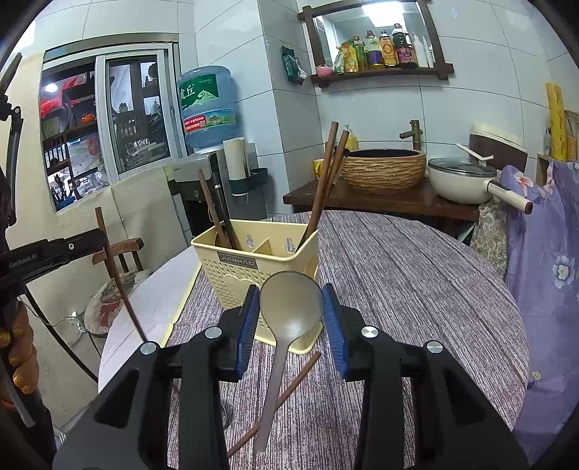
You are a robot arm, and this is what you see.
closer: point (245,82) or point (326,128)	Point (245,82)
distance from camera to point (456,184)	54.7 cm
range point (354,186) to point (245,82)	69.7 cm
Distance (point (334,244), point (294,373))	32.3 cm
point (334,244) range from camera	50.3 cm
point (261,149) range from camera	98.8 cm
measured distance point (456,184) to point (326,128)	82.0 cm
